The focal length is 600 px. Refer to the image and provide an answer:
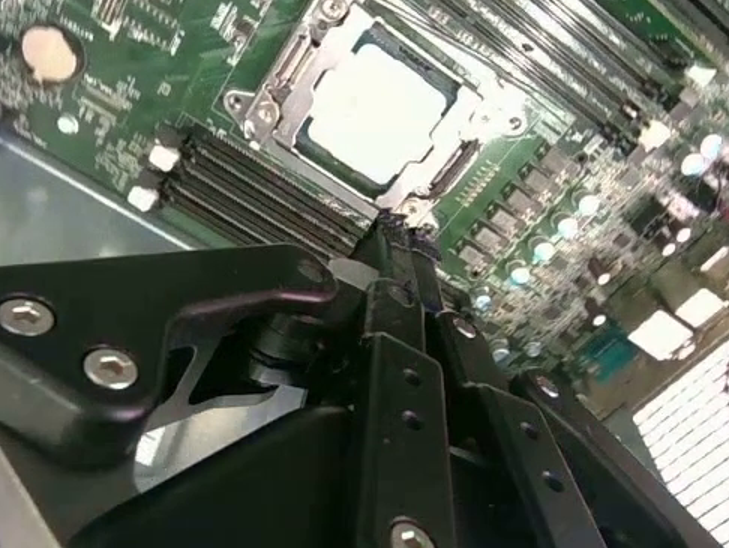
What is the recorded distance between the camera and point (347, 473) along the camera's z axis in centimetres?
7.3

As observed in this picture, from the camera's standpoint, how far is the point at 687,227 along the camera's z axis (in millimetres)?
246

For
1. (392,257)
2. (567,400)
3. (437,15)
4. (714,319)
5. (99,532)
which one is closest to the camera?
(99,532)

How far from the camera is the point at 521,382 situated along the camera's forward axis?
0.117 m

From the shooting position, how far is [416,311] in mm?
121

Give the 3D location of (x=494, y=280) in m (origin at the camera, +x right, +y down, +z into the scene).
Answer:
(0.058, 0.003, 0.270)

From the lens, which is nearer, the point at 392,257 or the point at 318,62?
the point at 392,257

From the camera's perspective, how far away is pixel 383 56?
0.708 ft

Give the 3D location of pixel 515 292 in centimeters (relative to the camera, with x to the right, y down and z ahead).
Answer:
(6.9, 0.8, 27.3)

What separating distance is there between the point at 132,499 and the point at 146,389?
1.3 cm

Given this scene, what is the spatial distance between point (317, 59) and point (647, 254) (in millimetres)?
164

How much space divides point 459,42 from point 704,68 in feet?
0.297

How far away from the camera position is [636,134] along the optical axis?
22.6 centimetres

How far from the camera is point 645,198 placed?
250 millimetres

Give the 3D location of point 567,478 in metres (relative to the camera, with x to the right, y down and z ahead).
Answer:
(0.029, 0.029, 0.085)

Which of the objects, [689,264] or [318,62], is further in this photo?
[689,264]

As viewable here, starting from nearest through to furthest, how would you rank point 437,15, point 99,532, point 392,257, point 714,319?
point 99,532
point 392,257
point 437,15
point 714,319

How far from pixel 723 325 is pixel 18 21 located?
30.0cm

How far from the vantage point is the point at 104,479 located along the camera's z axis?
0.067 meters

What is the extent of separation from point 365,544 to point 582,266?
23.0 cm

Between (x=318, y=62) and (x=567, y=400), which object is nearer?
(x=567, y=400)

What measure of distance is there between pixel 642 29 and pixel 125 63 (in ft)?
0.626

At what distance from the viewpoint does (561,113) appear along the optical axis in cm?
23.2
